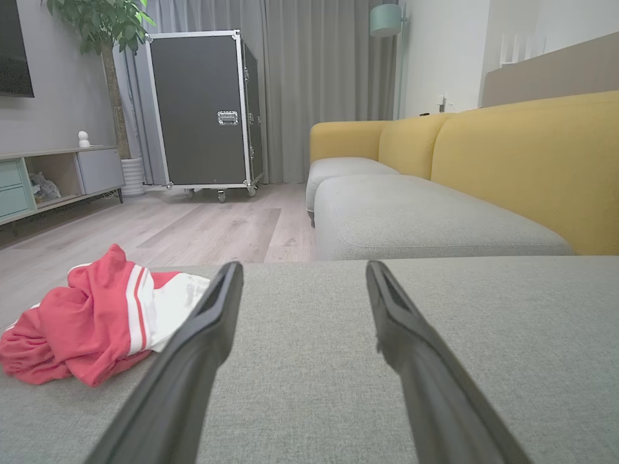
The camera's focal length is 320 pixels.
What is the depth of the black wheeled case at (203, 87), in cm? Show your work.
Actual size ≈ 116.9 cm
Endpoints: (199, 31), (211, 189)
Size in the image = √((211 − 199)² + (189 − 31)²) = 158 px
Depth = focal length × actual size / size in the image = 320 × 116.9 / 158 = 236.8 cm
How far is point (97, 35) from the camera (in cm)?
263.0
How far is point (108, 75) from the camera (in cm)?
278.0
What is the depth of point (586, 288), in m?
0.388
